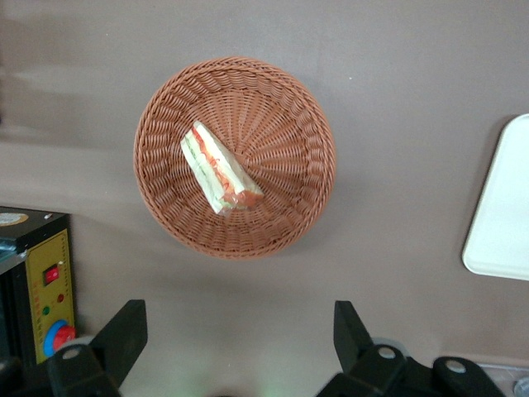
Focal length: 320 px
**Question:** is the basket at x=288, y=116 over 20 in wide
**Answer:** No.

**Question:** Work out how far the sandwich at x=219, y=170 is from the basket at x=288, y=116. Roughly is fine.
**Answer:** 15 cm.

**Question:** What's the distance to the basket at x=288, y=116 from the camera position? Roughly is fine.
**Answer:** 48 cm.

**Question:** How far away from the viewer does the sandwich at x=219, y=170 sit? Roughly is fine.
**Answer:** 42 cm.

